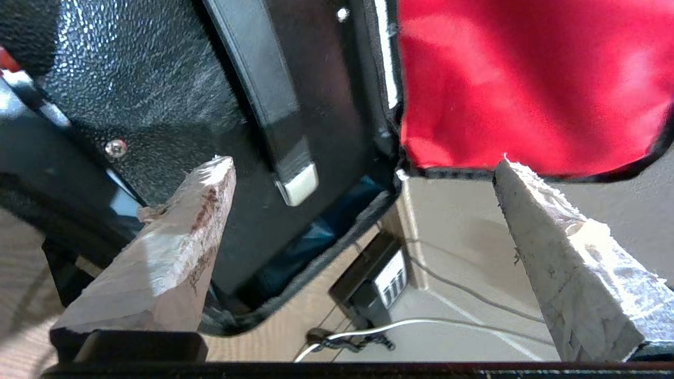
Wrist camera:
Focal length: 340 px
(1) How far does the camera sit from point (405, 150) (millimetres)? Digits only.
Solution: 305
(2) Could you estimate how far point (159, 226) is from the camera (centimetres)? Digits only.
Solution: 8.5
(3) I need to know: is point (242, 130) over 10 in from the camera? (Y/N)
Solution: N
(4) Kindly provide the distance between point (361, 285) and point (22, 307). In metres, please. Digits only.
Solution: 0.460
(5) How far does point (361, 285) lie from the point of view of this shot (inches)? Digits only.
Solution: 24.6
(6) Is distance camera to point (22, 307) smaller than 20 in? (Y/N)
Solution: Y
